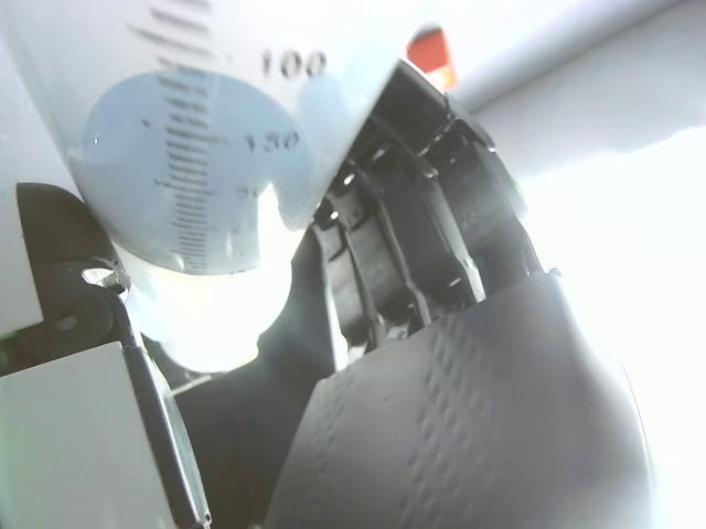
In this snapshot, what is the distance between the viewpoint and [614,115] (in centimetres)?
31.6

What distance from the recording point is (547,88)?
350 millimetres

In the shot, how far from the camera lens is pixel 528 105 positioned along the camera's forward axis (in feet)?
1.19

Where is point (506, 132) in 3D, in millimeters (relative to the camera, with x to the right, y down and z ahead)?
(133, -154, 375)

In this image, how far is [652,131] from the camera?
11.77 inches

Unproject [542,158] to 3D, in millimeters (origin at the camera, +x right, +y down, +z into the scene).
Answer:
(161, -121, 355)

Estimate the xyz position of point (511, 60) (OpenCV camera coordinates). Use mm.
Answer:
(122, -203, 331)

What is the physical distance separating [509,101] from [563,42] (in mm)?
69

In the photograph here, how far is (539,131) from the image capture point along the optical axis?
1.166ft

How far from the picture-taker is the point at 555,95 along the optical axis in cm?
34.6

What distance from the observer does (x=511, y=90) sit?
37.0 cm

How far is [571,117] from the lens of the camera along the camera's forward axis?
338mm

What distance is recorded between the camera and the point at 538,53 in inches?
12.82
